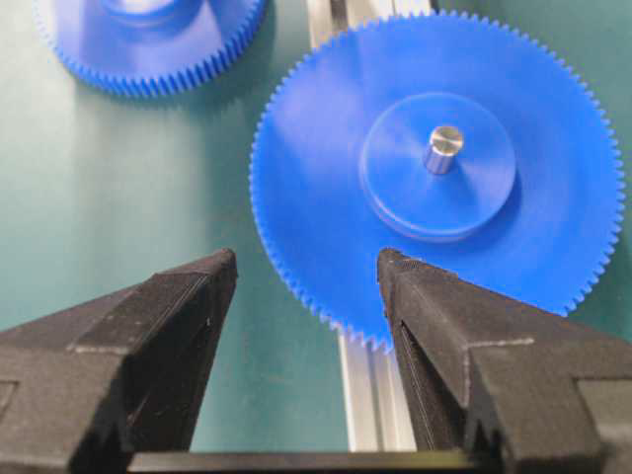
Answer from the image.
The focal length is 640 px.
Prompt: Estimate the distance that separates the larger gear seen at 434,173 and the point at 366,353. Use meters. Just the number.
Response: 0.089

Prompt: Compute the norm of the vector from the point at 75,73 to the point at 63,211. Use meters. Just the number.
Response: 0.077

Prompt: What's the distance to the point at 237,42 from the camera position in meters? Just the number.
Response: 0.333

Prompt: Assess if the point at 75,73 is at a larger distance from the camera than the larger gear seen at 434,173.
Response: Yep.

Prompt: Would the point at 489,242 be more than 0.1 meters from the camera in this shot?
Response: Yep.

Prompt: Say which is nearer to the lens: the point at 143,355 or the point at 366,353.
Response: point at 143,355

Prompt: Can you tell if the point at 63,211 is closer to the camera than the point at 606,134?
Response: Nope.

Prompt: What is the true 3D distance from the point at 489,242 to the point at 143,355 in meters? Just the number.
Response: 0.189

